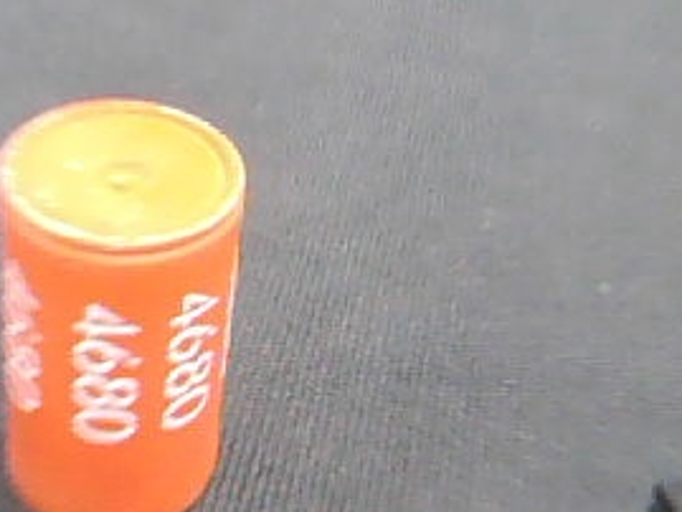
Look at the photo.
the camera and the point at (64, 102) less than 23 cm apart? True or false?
false
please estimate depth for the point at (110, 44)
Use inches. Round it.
Estimated at 15 in.
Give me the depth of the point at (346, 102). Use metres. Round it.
It's about 0.38 m away.
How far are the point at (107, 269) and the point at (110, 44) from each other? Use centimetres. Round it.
The distance is about 20 cm.
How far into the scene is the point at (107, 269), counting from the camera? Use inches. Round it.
It's about 8 in away.
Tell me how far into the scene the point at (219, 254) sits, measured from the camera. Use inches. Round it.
The point at (219, 254) sits about 8 in away.
